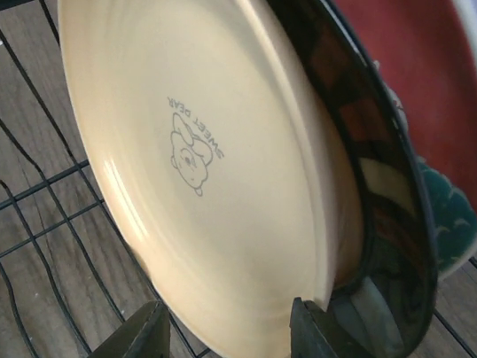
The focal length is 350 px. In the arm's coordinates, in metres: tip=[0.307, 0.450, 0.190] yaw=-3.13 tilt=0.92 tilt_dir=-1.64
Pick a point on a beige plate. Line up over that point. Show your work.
Beige plate: pixel (205, 129)
Going straight down, the gripper lands at: (210, 346)
Error right in the image ≈ -0.009 m
Error up in the image ≈ 0.083 m
Image right, in the arm's axes = (cos(yaw), sin(yaw)) = (cos(-3.13), sin(-3.13)) = (-1.000, -0.012)
Image up, in the arm's axes = (-sin(yaw), cos(yaw)) = (0.012, -1.000)
Move = error right * image right + error up * image up = -0.009 * (-1.000, -0.012) + 0.083 * (0.012, -1.000) = (0.010, -0.083) m
New position = tip + move = (0.307, 0.450) + (0.010, -0.083) = (0.317, 0.367) m
Distance to move = sqrt(0.010^2 + (-0.083)^2) = 0.084 m
Lined up already (within 0.02 m)? 0.084 >= 0.02, so no
